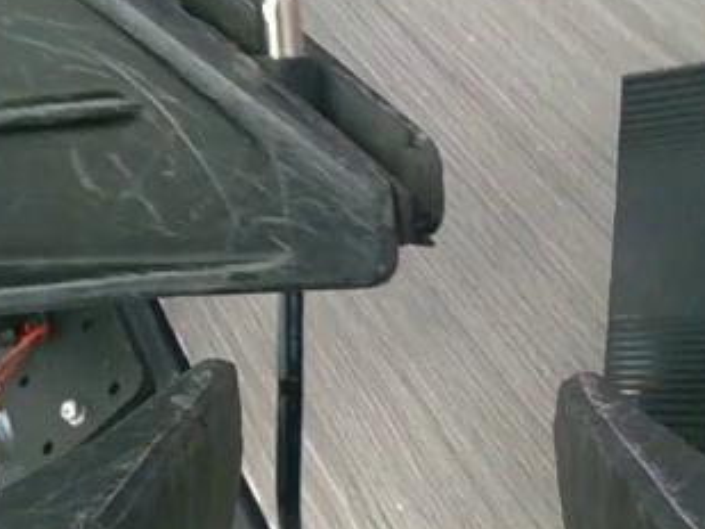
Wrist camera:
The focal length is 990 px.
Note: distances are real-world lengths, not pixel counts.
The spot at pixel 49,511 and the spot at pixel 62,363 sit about 0.371 metres from each other.
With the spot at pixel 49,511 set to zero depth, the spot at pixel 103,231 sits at 0.037 metres.
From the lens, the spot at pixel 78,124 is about 0.123 metres away.
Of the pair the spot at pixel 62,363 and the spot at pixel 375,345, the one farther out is the spot at pixel 62,363.
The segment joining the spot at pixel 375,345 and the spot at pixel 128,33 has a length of 0.267 metres.
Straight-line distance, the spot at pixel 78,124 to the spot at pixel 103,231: 0.014 metres.
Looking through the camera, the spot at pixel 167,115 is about 0.119 metres away.
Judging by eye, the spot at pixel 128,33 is 0.117 metres from the camera.
